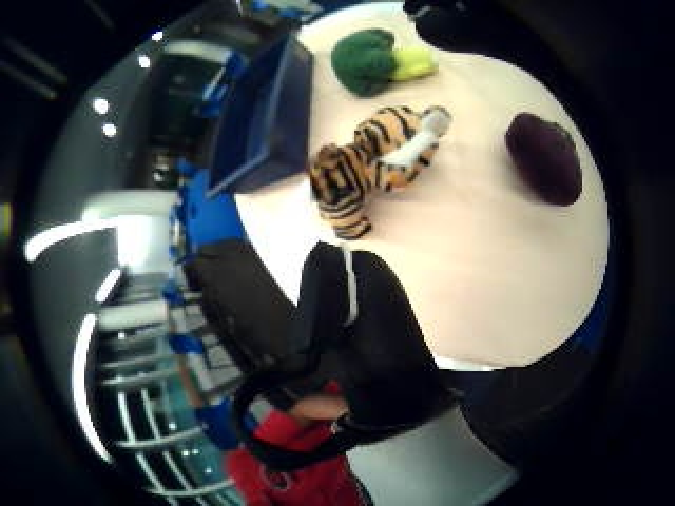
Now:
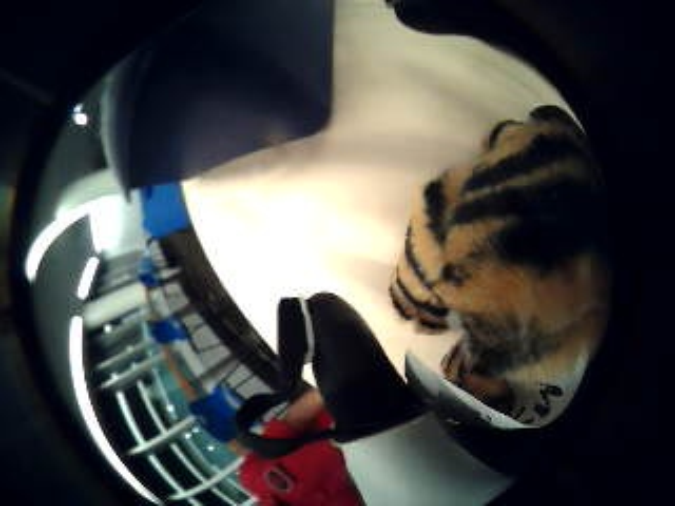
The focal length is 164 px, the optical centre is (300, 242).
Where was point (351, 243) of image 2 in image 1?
[306, 201]
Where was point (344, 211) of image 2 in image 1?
[304, 190]
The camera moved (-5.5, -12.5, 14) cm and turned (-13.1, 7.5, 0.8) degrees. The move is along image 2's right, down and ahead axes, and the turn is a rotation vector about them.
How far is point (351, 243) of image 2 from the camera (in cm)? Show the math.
In image 1: (306, 201)
Lens distortion: small
Without the rotation = (306, 201) rotated by (13.1, -7.5, -0.8) degrees = (283, 158)
Parallax in y = 158 - 243 = -85 px
Pixels from centre = 158 - 242 = -84 px
Depth = (focal length * move down - pixels from centre * move ahead) / parallax = (164 * (-12.5) - (-84) * 14) / (-85) = (-2050 - (-1176)) / (-85) = -874 / (-85) = 10.3 cm
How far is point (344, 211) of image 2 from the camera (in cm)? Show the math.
In image 1: (304, 190)
Lens distortion: small
Without the rotation = (304, 190) rotated by (13.1, -7.5, -0.8) degrees = (281, 144)
Parallax in y = 144 - 211 = -67 px
Pixels from centre = 144 - 242 = -98 px
Depth = (focal length * move down - pixels from centre * move ahead) / parallax = (164 * (-12.5) - (-98) * 14) / (-67) = (-2050 - (-1372)) / (-67) = -678 / (-67) = 10.1 cm
